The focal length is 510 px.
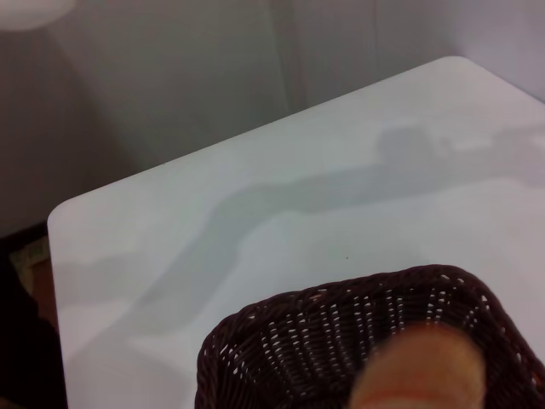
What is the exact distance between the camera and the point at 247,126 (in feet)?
3.119

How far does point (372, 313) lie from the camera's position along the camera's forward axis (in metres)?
0.372

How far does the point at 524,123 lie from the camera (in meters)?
0.600

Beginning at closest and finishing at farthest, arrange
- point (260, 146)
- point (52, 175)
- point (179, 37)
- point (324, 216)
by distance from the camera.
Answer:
1. point (324, 216)
2. point (260, 146)
3. point (179, 37)
4. point (52, 175)

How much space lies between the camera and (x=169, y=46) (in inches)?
32.17

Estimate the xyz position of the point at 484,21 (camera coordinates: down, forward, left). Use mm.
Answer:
(-237, 671, -265)

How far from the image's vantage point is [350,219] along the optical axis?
0.531 metres

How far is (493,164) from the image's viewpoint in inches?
21.98

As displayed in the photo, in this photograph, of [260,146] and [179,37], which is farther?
[179,37]

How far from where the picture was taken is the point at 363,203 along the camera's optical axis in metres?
0.545

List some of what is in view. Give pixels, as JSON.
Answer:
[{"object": "bread", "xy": [421, 371]}]

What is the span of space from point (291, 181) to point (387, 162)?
0.111 meters

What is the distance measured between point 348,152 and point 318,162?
0.037 m

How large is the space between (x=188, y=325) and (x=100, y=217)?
0.202m

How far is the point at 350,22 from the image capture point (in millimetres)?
808

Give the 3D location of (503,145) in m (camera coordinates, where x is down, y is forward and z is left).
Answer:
(-0.067, 0.577, -0.250)

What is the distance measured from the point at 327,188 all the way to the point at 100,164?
0.559 meters

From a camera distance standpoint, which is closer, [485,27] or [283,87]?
[485,27]
